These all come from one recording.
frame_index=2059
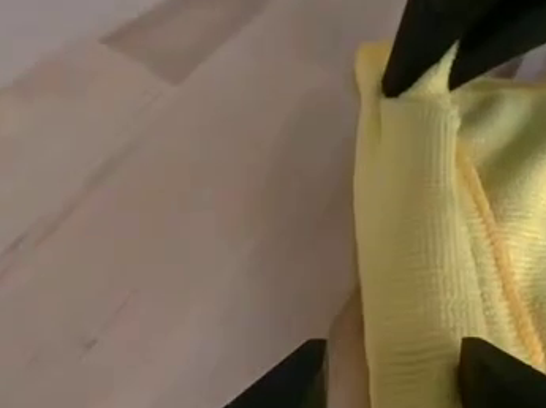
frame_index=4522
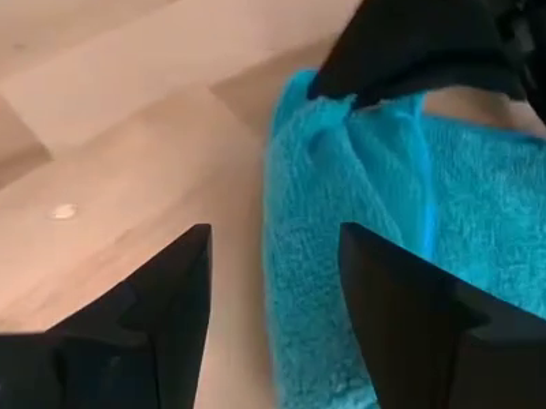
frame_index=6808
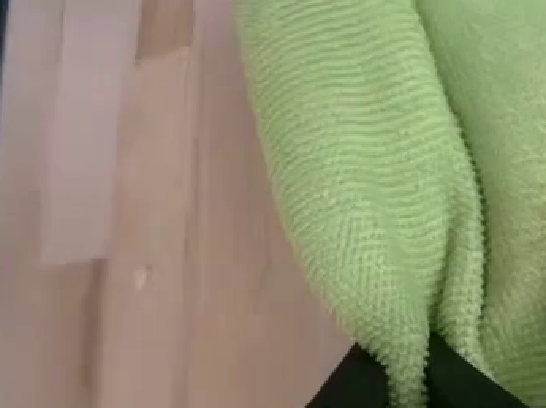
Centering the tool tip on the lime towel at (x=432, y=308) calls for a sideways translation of 6 millimetres right.
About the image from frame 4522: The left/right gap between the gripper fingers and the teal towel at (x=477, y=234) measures 81 millimetres right.
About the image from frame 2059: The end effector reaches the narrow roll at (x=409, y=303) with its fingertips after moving 4 millimetres right, 3 millimetres up and 22 millimetres forward.
